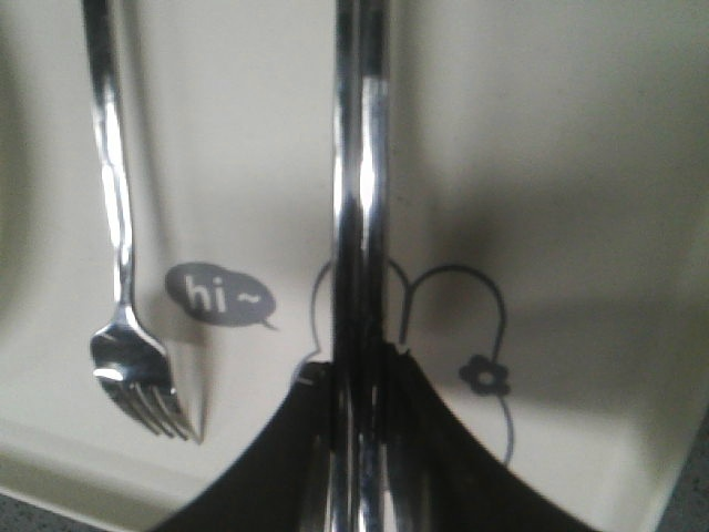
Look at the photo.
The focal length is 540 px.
Input: Tell me how far into the scene point x=533, y=469 sits, measured from the camera.
Options: 265 millimetres | 500 millimetres | 140 millimetres
Output: 140 millimetres
Input: Length of the straight line joining point x=381, y=471 and point x=615, y=132?
Options: 56 millimetres | 91 millimetres | 238 millimetres | 147 millimetres
Output: 91 millimetres
Input: How far into the scene is point x=615, y=132, counting from the camera?
Options: 108 millimetres | 165 millimetres | 252 millimetres
Output: 108 millimetres
Input: What's the camera depth reading for point x=37, y=345?
Options: 575 millimetres | 316 millimetres | 1044 millimetres | 174 millimetres
Output: 174 millimetres
Input: Now find how far point x=37, y=345 is from point x=594, y=71.
Options: 113 millimetres | 173 millimetres
Output: 173 millimetres
Input: Depth of point x=597, y=155 from the viewer?
Options: 51 millimetres | 111 millimetres
Output: 111 millimetres
